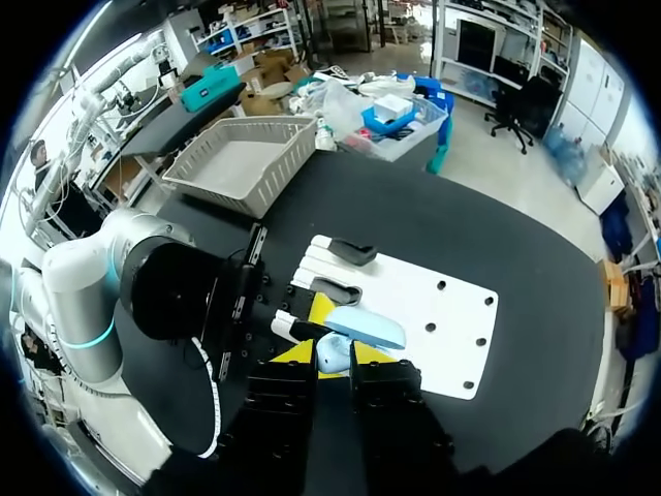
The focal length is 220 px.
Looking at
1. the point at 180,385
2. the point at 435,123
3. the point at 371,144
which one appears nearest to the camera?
the point at 180,385

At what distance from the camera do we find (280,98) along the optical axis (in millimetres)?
1599

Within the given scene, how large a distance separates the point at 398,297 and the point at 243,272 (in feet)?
0.67

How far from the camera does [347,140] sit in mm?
603

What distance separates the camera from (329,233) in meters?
0.34

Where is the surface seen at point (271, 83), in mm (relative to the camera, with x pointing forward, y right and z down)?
(1877, -761, -2093)

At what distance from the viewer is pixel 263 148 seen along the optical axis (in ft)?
1.58

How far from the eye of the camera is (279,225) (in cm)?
36.5

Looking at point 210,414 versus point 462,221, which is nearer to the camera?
point 210,414

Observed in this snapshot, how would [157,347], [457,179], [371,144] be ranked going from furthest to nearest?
[457,179], [371,144], [157,347]

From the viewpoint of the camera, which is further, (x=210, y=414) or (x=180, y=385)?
(x=180, y=385)

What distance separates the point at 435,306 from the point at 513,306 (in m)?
0.15

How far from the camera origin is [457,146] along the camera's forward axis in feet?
4.88

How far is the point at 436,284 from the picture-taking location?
0.28 metres

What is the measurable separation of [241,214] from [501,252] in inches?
18.92

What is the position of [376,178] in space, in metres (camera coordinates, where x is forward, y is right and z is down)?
(0.386, 0.078, -0.153)

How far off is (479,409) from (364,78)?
1.44 meters

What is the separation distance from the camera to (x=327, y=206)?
1.211ft

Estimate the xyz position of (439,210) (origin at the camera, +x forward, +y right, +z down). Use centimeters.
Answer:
(33.8, 17.9, -8.5)

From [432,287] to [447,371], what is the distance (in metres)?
0.12

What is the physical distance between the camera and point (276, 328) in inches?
11.08

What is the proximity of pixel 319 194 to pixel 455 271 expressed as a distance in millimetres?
265
